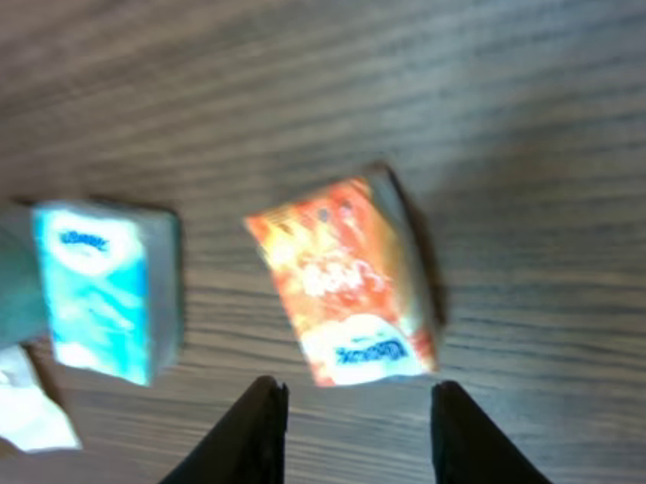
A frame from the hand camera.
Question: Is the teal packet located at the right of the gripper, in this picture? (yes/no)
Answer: no

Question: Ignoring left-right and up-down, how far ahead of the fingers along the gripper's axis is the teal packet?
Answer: ~9.8 cm

